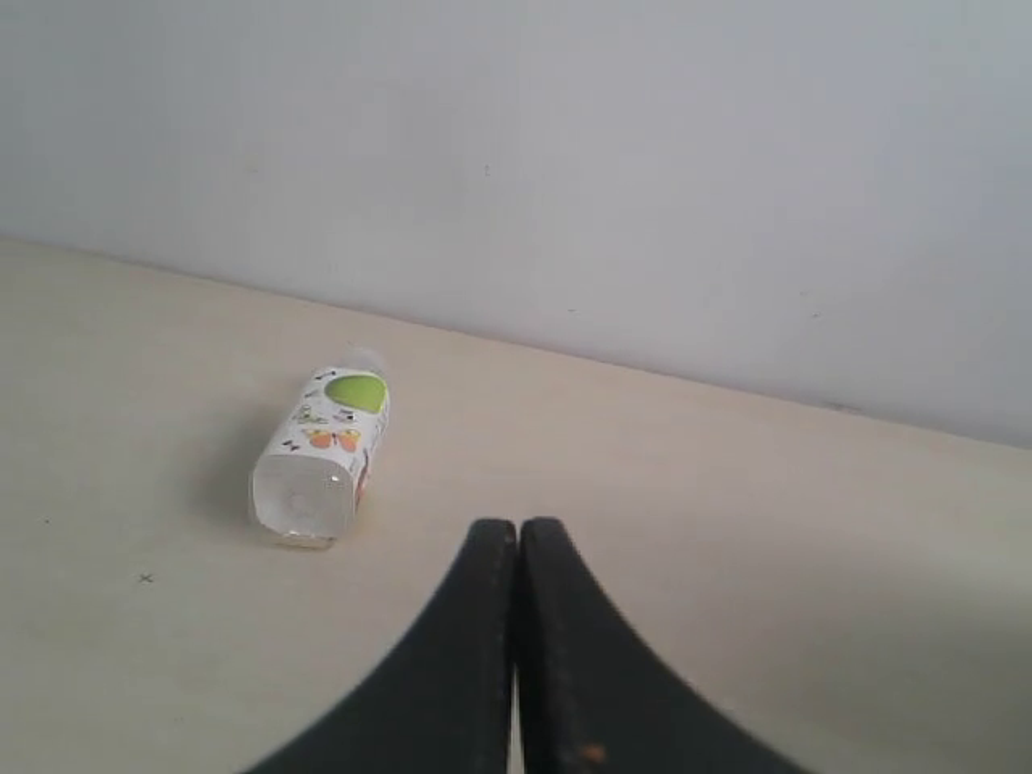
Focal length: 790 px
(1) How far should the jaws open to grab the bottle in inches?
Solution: 2.4
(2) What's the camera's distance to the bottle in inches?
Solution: 18.8
